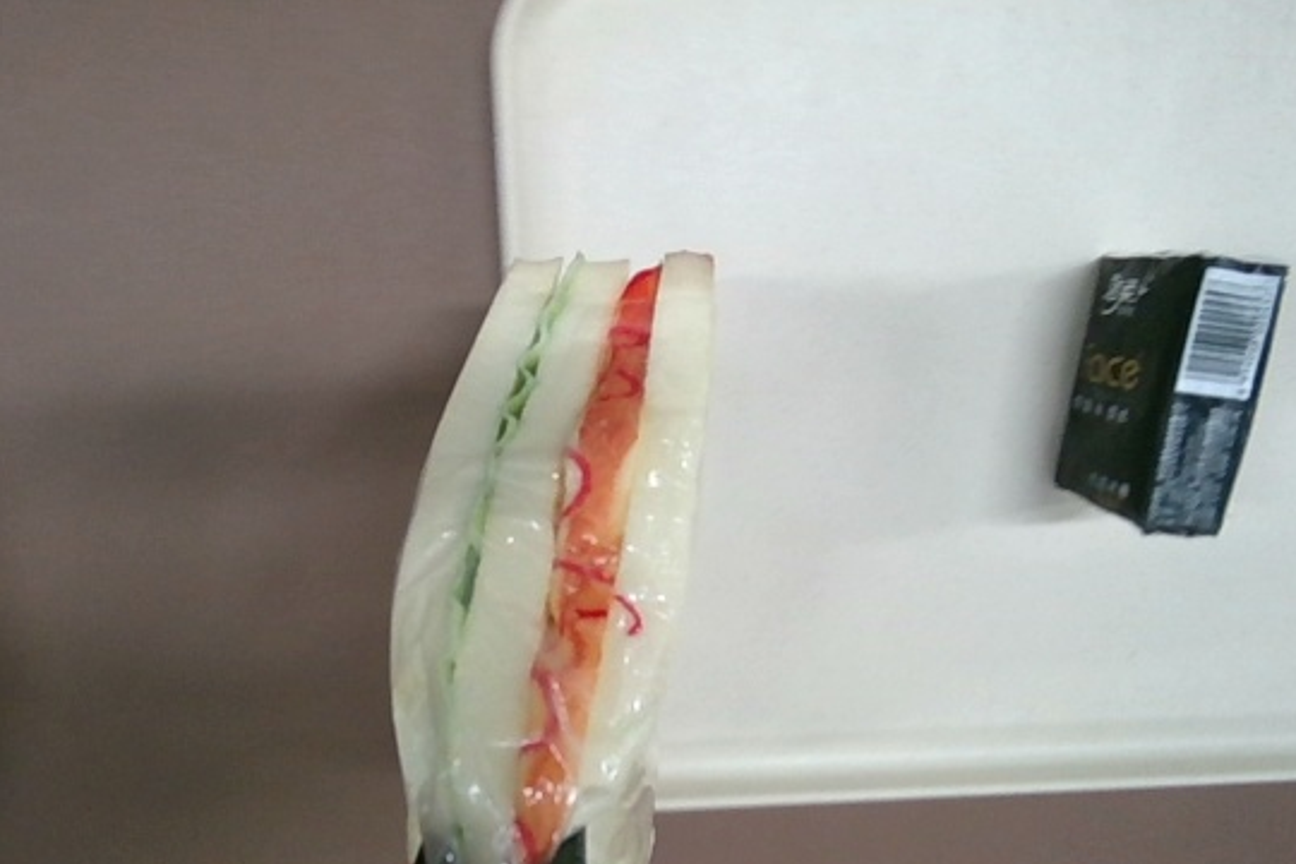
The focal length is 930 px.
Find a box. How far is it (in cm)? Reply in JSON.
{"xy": [1170, 387], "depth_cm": 24.5}
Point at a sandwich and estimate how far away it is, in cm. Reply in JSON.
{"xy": [560, 606], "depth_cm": 13.3}
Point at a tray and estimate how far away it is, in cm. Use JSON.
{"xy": [942, 123], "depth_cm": 28.0}
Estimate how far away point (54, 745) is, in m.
0.317
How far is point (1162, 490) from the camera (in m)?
0.249
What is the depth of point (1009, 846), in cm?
33.5
